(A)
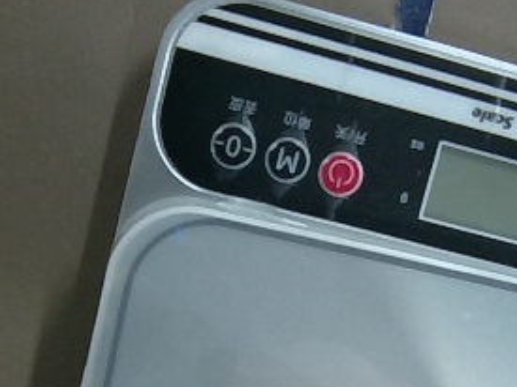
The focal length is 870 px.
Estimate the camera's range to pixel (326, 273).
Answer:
about 21.9 centimeters
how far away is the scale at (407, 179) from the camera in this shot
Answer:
about 23.5 centimeters
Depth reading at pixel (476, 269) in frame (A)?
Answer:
about 22.1 centimeters
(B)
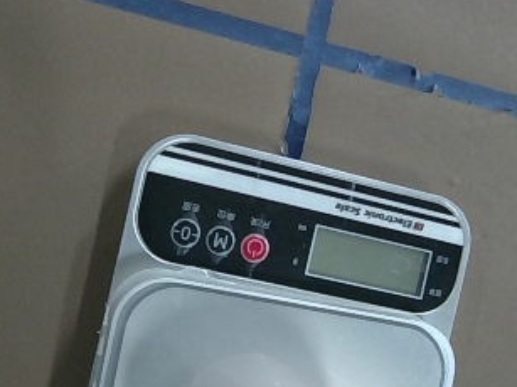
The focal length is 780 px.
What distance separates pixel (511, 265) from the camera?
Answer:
about 37.2 centimeters
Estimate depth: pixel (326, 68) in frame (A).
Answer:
about 23.1 centimeters
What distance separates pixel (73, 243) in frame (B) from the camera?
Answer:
about 31.9 centimeters
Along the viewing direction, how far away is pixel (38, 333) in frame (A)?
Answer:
about 24.4 centimeters
